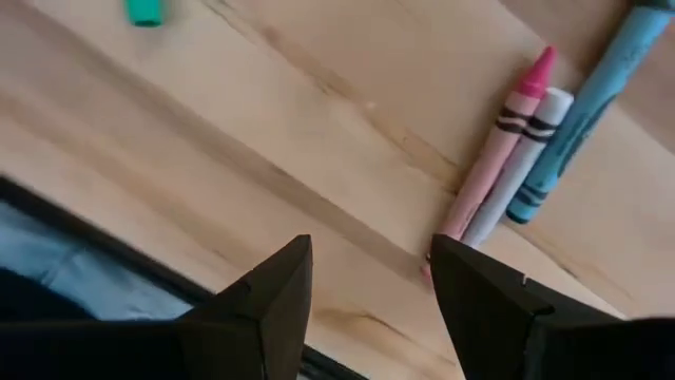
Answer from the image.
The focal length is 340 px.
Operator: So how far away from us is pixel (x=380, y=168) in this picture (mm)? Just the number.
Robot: 129
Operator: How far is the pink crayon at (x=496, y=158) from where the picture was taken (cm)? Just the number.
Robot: 11
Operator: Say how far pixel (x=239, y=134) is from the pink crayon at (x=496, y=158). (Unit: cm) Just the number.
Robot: 9
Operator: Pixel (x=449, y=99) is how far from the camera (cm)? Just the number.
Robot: 11
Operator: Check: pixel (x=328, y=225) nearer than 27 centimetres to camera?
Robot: yes
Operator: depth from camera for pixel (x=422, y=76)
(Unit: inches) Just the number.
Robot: 4
